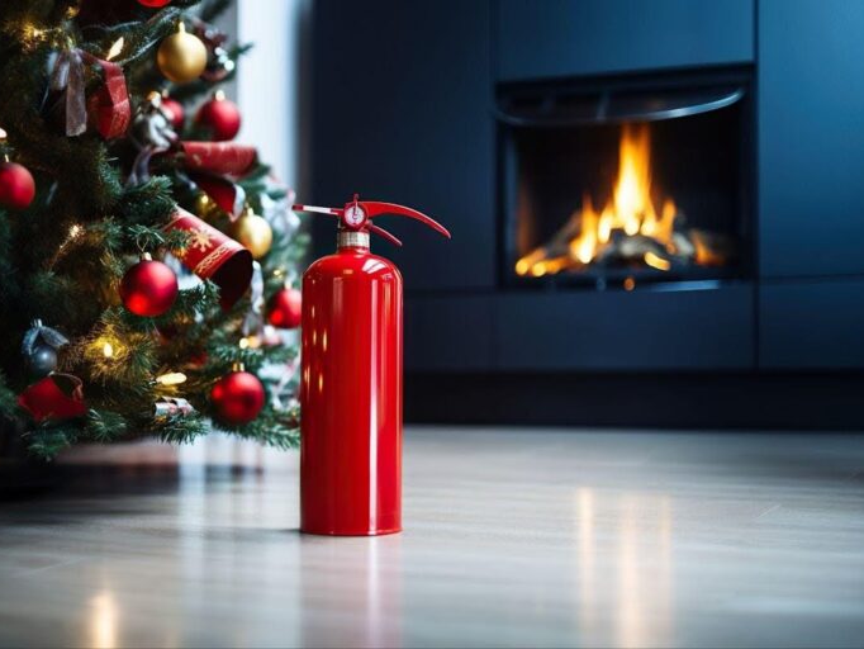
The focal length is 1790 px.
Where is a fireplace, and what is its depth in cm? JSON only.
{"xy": [627, 179], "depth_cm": 414.0}
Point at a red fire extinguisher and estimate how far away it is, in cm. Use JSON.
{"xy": [351, 380], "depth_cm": 244.6}
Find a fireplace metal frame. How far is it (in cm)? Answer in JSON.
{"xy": [611, 112], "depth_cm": 404.5}
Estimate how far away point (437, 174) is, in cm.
418.5
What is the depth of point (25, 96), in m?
2.667
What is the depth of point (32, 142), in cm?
269.1
